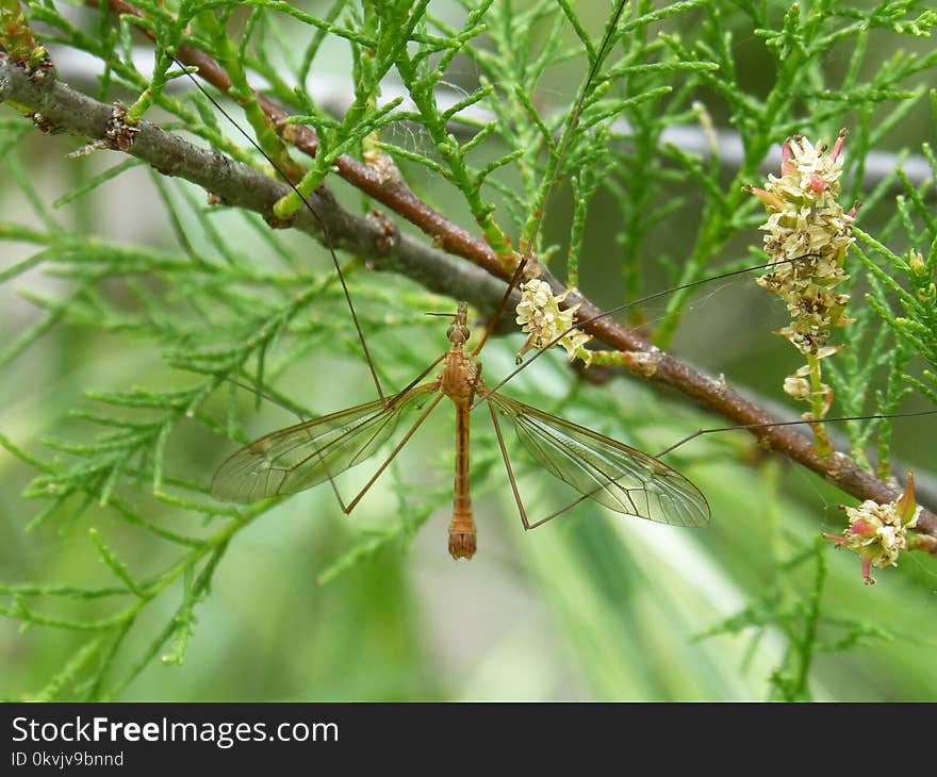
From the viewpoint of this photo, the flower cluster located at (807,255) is 0.103 metres away.
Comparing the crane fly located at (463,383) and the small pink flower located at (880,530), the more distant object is the crane fly.
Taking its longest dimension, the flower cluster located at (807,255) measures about 0.020 metres.
